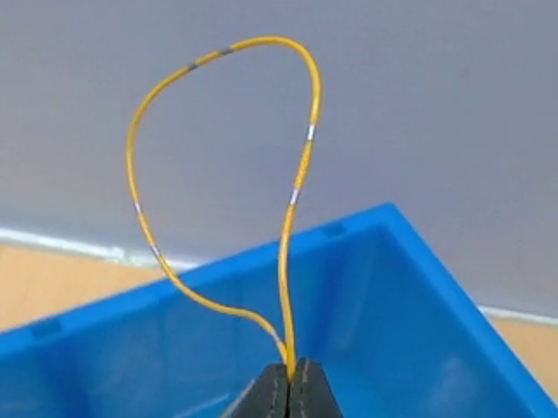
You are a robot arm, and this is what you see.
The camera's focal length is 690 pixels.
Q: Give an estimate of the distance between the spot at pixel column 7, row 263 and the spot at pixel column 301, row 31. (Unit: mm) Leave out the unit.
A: 239
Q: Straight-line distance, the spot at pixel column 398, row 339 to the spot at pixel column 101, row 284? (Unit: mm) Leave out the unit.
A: 192
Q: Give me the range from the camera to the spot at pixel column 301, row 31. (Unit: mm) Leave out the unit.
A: 322
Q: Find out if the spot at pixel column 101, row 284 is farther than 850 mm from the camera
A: no
